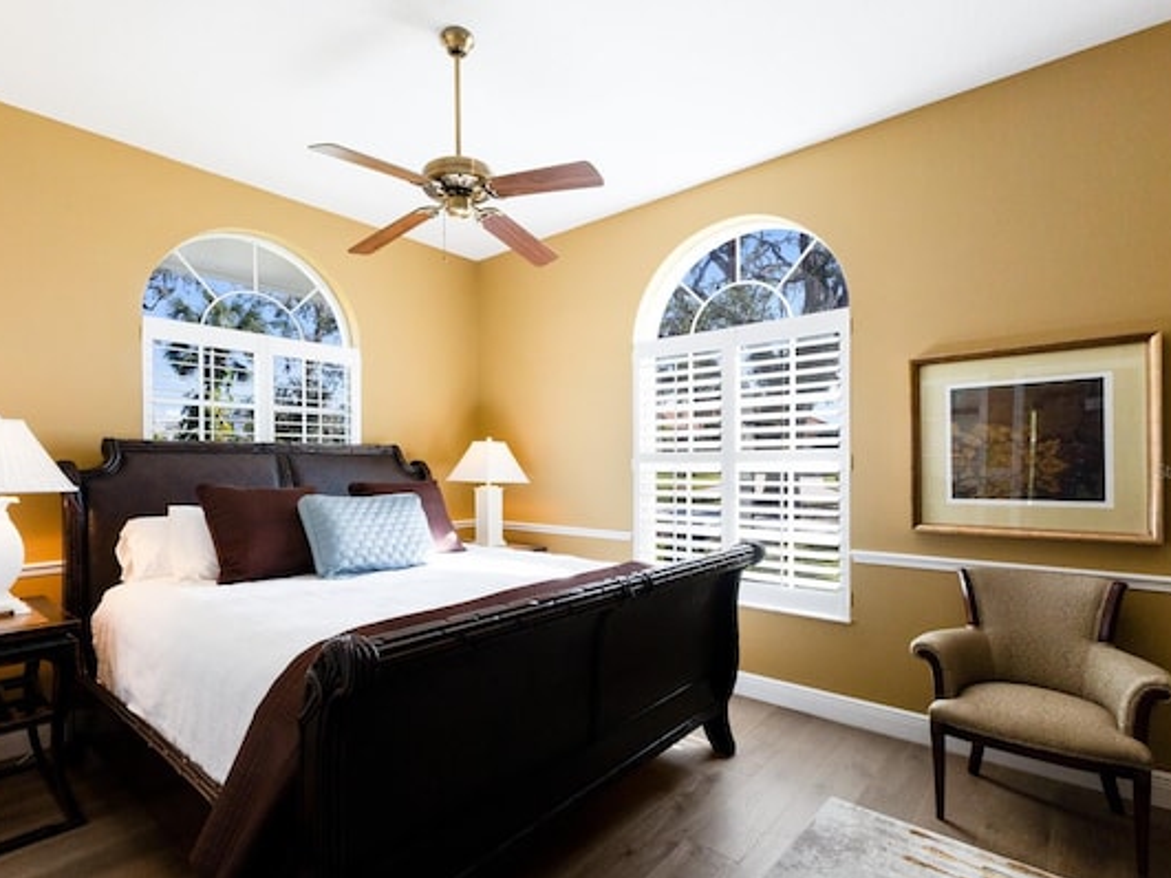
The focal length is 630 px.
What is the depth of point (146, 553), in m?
2.814
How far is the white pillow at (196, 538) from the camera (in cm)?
283.8
